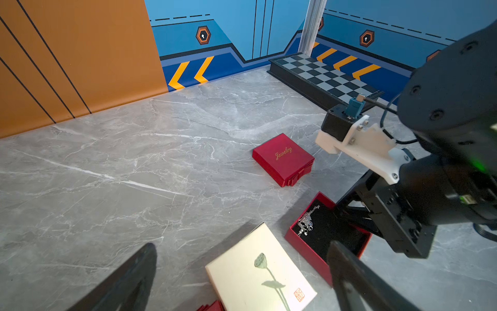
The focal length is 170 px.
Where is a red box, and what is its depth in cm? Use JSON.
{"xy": [287, 162], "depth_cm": 32.1}
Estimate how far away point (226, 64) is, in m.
0.598
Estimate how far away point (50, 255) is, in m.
0.227
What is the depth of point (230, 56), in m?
0.591
